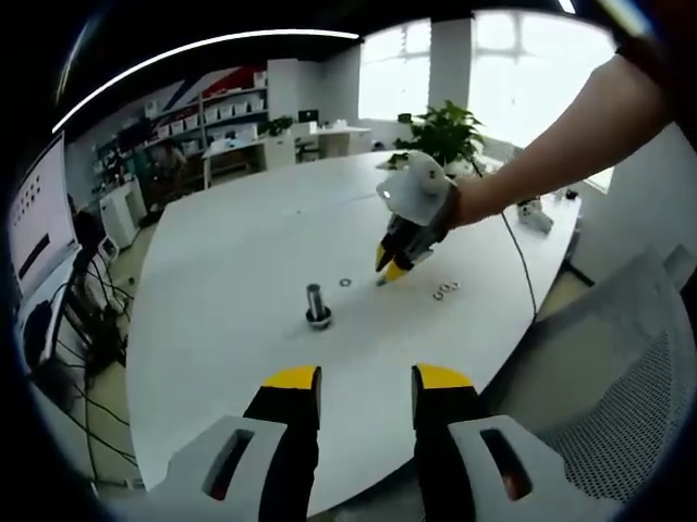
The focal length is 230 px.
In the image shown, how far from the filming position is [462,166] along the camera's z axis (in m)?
1.180

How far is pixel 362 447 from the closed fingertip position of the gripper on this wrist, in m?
0.156

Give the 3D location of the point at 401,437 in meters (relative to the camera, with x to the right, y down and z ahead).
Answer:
(0.041, 0.186, 0.196)

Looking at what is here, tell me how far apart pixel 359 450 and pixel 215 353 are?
23.4cm

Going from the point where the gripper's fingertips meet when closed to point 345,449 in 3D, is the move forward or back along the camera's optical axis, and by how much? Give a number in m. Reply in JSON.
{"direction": "forward", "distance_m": 0.061}

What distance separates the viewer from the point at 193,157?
3566 millimetres

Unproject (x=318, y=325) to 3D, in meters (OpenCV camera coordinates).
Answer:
(-0.061, 0.083, 0.307)

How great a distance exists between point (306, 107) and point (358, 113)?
4.833 feet

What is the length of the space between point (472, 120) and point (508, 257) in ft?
2.352

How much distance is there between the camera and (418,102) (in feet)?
8.738

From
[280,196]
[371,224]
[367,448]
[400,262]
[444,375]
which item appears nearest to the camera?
[444,375]

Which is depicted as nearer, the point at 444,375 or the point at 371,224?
the point at 444,375

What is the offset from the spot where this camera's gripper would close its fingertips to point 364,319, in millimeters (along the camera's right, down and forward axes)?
(4, 29, 208)

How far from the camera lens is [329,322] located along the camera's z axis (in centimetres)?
32.6

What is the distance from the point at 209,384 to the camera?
0.742 feet

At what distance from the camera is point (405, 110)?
2897 millimetres

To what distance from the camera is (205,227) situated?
0.564 m

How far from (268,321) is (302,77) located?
5.658 m

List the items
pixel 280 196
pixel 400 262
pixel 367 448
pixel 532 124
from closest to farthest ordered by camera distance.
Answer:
pixel 367 448 → pixel 400 262 → pixel 280 196 → pixel 532 124

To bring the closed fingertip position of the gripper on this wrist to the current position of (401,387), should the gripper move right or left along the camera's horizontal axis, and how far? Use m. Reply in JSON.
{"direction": "right", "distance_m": 0.048}

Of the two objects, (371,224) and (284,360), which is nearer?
(284,360)

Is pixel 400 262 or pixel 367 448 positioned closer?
pixel 367 448

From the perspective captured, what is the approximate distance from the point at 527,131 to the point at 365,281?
2.523 m

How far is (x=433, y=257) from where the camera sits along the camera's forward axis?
0.457m

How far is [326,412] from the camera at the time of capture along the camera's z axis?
220mm

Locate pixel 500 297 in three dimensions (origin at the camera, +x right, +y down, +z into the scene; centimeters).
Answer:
(25.0, 5.8, 36.5)

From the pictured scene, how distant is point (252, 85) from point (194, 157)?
2011 millimetres
